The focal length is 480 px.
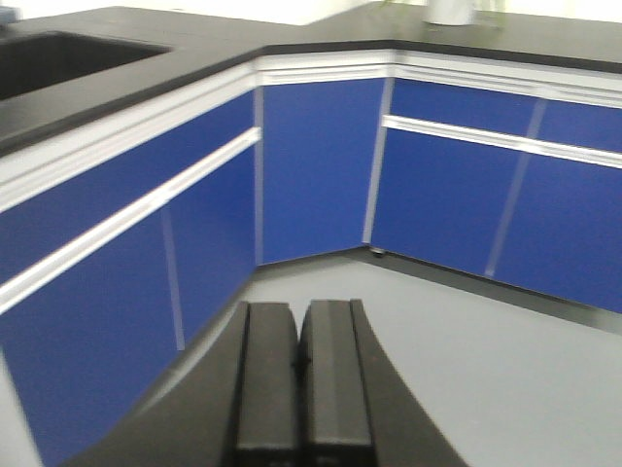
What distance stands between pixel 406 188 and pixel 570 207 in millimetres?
433

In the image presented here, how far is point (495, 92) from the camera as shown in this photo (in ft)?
4.022

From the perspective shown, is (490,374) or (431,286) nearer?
(490,374)

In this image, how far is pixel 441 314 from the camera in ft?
4.738

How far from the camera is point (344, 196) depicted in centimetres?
147.8

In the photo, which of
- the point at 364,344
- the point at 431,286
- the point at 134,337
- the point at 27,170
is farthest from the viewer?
the point at 431,286

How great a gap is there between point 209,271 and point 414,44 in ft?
2.580

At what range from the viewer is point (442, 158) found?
1361 millimetres

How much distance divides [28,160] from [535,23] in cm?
147.2

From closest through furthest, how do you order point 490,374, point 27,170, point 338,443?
point 338,443 < point 27,170 < point 490,374

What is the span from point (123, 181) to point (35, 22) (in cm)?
73.5

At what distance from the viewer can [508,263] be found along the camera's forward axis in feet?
4.651

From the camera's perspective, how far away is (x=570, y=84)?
44.81 inches

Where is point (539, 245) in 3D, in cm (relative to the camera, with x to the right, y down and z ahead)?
(67.9, 9.5, 135.6)

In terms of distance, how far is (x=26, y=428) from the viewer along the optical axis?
75.2 cm

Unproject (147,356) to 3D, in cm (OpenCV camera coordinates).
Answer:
(-32.6, 31.1, 103.4)

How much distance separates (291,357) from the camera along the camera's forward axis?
3.90 inches

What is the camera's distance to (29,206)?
0.675 m

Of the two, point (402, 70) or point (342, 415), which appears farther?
point (402, 70)

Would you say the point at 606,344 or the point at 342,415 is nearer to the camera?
the point at 342,415

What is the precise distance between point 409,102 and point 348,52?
9.06 inches

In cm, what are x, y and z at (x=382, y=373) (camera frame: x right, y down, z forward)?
(1.6, 3.1, 9.1)

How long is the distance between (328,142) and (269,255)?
398mm
